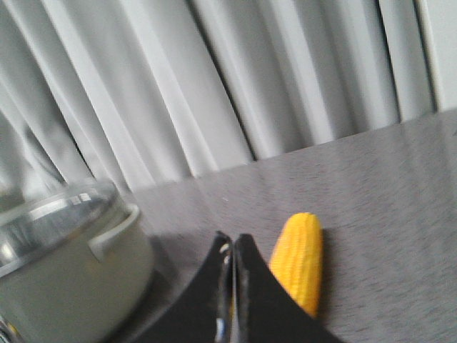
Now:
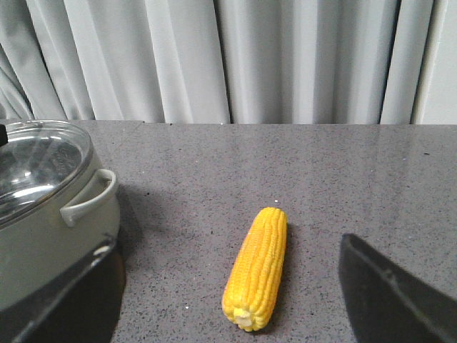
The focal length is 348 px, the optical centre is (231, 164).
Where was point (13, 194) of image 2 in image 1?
hidden
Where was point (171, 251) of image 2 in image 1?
hidden
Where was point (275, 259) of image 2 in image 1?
[309, 255]
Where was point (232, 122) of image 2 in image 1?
[255, 159]
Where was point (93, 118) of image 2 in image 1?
[129, 191]
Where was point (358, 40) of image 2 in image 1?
[352, 49]
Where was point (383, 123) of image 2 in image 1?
[404, 119]
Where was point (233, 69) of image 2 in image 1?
[243, 109]
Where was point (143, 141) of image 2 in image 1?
[174, 195]
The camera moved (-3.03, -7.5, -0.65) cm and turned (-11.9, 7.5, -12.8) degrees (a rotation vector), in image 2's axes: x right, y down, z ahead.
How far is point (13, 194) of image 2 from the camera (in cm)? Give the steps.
Same point in image 1: hidden, so can't triangulate
Depth ≈ 50.6 cm
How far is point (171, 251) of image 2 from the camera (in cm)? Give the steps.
Same point in image 1: hidden, so can't triangulate
Depth ≈ 45.1 cm
